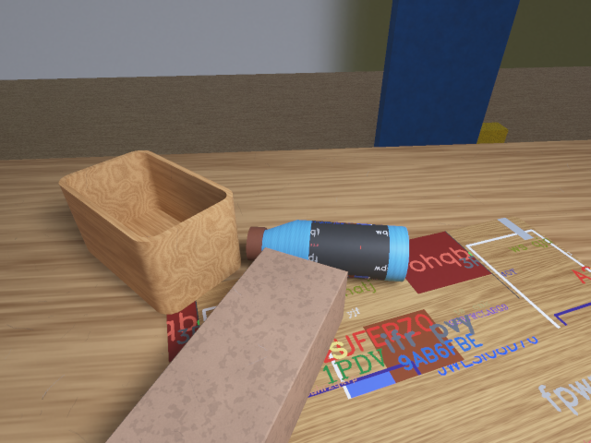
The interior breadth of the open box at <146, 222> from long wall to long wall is 0.077 m.
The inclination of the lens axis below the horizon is 36 degrees.
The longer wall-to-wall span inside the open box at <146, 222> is 0.134 m.
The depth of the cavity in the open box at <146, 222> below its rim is 0.068 m.
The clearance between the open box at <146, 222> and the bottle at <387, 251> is 0.010 m.
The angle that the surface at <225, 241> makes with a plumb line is 0 degrees.
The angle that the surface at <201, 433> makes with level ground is 0 degrees.
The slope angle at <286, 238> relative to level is 39 degrees.
